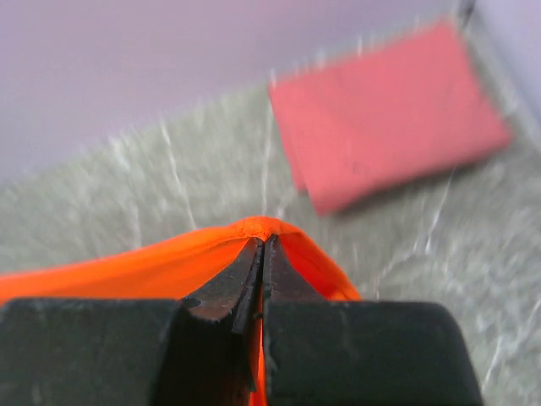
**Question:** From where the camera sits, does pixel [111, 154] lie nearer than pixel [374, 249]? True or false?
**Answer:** false

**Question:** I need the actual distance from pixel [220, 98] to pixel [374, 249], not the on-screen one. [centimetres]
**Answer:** 40.6 centimeters

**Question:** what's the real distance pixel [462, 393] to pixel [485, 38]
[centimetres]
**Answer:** 65.1 centimeters

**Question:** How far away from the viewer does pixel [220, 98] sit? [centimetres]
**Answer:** 64.3 centimeters

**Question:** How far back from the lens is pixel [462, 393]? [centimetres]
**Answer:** 2.8 centimeters

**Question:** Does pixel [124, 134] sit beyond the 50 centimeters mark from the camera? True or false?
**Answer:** true

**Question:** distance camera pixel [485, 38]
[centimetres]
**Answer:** 52.5 centimeters

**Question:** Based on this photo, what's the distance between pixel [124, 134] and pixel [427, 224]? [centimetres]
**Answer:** 60.2 centimeters

